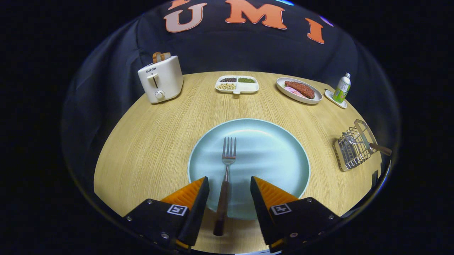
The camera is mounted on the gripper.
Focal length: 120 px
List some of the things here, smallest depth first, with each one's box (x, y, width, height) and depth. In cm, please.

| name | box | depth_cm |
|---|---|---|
| light blue plate | [188, 119, 122, 101] | 21.4 |
| bread slice | [153, 51, 9, 12] | 26.4 |
| white toaster | [138, 56, 45, 47] | 28.8 |
| brown cooked meat | [284, 81, 31, 18] | 36.4 |
| white divided tray | [215, 75, 44, 19] | 38.5 |
| white oval plate | [276, 77, 47, 27] | 41.3 |

